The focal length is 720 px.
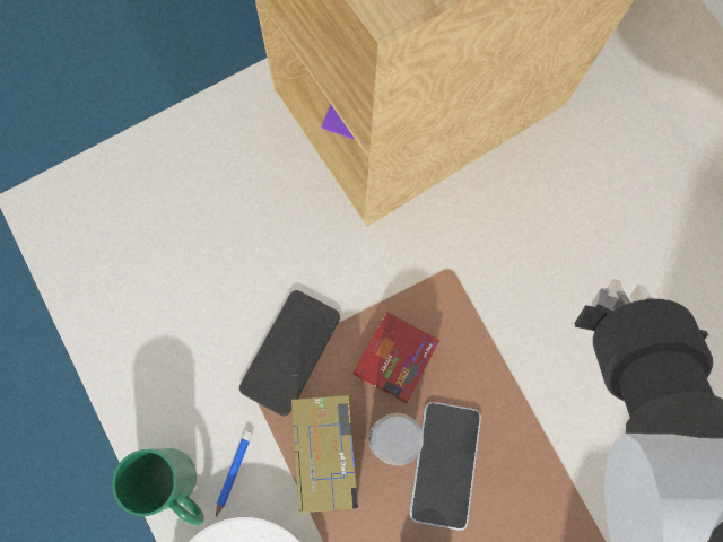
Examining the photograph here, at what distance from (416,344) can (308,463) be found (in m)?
0.192

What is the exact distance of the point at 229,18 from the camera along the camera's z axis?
6.151ft

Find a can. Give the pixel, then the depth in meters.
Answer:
(395, 439), 0.741 meters

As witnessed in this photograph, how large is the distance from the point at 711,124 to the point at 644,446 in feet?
1.888

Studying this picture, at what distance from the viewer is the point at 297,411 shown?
0.796 m

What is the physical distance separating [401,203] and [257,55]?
1080mm

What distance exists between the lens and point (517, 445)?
2.864 feet

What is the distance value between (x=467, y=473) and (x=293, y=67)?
1.829 feet

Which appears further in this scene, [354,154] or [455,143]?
[354,154]

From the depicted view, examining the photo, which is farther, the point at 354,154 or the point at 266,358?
the point at 354,154

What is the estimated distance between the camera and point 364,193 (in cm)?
93.8

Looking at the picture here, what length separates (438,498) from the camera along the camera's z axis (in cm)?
84.9

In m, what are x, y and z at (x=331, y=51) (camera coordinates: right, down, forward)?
(-0.031, -0.228, 0.746)

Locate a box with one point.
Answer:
[324,454]

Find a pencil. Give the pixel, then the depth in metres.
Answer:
(233, 471), 0.851 metres

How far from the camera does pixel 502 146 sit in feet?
3.160

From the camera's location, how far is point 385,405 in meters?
0.880

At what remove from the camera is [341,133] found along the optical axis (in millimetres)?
952

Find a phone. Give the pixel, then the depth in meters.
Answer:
(445,466), 0.857 meters

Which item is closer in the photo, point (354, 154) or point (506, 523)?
point (506, 523)

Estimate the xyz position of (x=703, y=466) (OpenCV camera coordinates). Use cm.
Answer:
(20.7, 11.9, 44.7)
